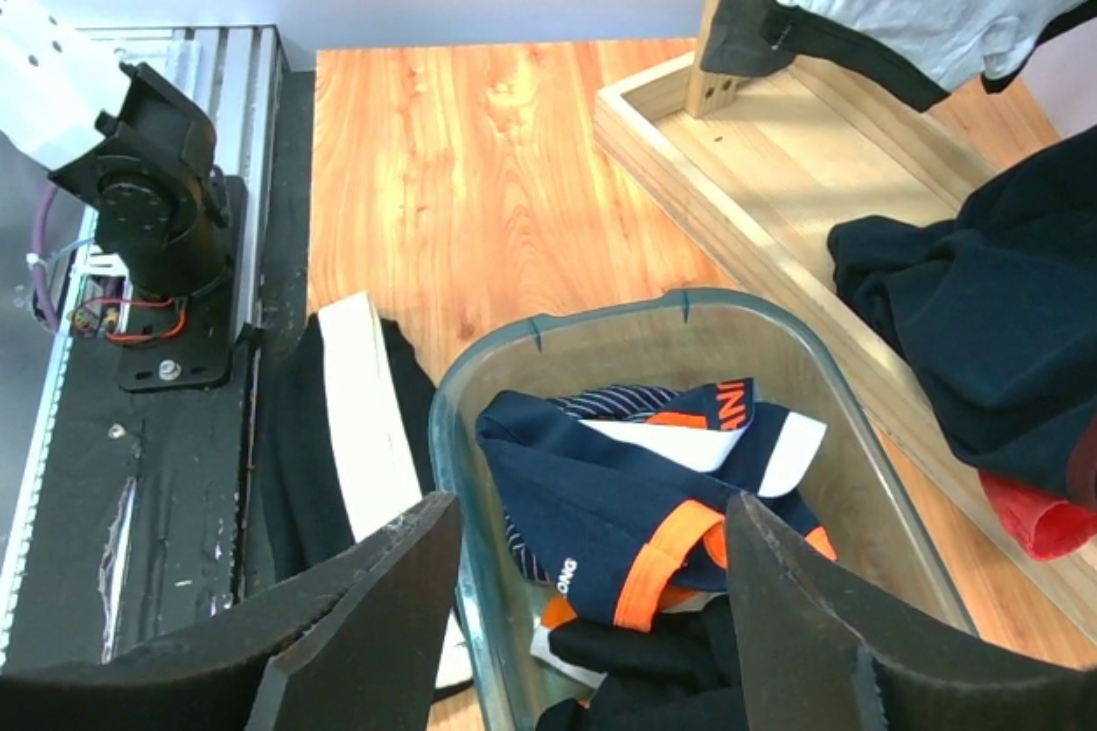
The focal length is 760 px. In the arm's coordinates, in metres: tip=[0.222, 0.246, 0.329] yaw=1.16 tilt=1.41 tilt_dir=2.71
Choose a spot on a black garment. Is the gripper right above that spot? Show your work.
Black garment: pixel (1075, 306)
Where the gripper would land: (555, 727)
Gap right in the picture ≈ 0.306 m
Gap up in the picture ≈ 0.235 m
Picture right, in the arm's axes = (cos(yaw), sin(yaw)) = (cos(1.16), sin(1.16)) = (0.399, 0.917)
Picture up, in the arm's axes = (-sin(yaw), cos(yaw)) = (-0.917, 0.399)
Move = gap right · picture right + gap up · picture up = 0.306 · (0.399, 0.917) + 0.235 · (-0.917, 0.399) = (-0.093, 0.374) m
Target = tip + move = (0.222, 0.246) + (-0.093, 0.374) = (0.129, 0.620) m
Length of the move = √((-0.093)² + 0.374²) = 0.385 m
Lined up (within 0.02 m)? 0.385 ≥ 0.02, so no
